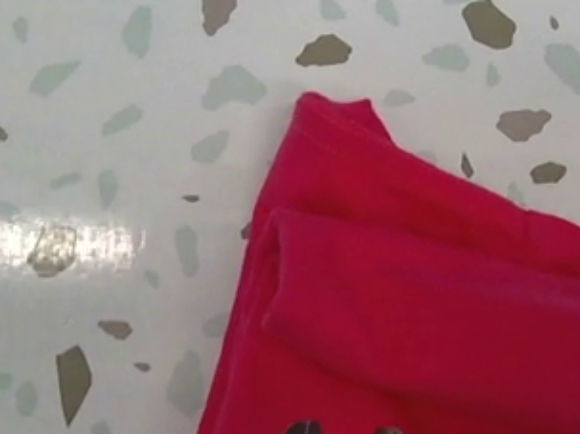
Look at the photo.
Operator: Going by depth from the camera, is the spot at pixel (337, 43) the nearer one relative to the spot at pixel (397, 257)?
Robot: No
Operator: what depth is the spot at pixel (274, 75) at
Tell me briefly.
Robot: I'd estimate 273 mm.
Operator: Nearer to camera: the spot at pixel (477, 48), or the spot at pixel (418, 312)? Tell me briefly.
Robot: That would be the spot at pixel (418, 312).
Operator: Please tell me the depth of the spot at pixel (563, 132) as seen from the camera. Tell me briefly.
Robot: It's roughly 276 mm from the lens.
